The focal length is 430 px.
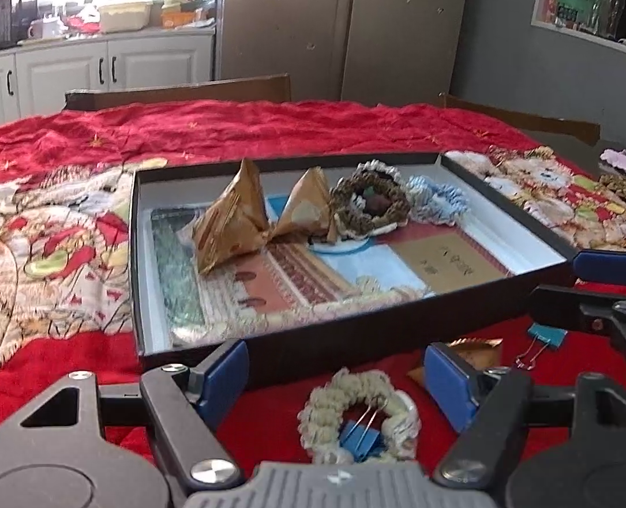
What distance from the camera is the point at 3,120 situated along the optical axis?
1.49 metres

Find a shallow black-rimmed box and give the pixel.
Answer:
[139,259]

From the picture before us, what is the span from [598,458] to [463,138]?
0.63 meters

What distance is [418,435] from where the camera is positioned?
203 mm

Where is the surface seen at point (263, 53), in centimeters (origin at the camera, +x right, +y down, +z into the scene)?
(-17.8, -68.4, 135.1)

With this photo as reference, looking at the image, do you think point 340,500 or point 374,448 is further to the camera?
point 374,448

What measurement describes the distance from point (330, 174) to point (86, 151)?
12.01 inches

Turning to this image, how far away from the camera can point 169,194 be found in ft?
1.18

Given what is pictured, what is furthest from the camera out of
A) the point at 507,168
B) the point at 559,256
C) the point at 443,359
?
the point at 507,168

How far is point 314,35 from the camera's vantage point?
1358 millimetres

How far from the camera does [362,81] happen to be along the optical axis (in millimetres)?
1482

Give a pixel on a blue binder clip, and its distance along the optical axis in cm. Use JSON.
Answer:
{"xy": [361, 440], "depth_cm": 18.7}

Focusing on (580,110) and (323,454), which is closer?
(323,454)

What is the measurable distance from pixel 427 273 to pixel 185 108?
0.46 meters

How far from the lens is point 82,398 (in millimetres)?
81

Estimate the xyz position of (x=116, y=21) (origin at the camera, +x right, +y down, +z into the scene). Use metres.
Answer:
(-0.874, -1.001, 1.536)

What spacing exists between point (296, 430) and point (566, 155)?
74.5cm

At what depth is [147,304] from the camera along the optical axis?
0.26 meters

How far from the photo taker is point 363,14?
1350mm
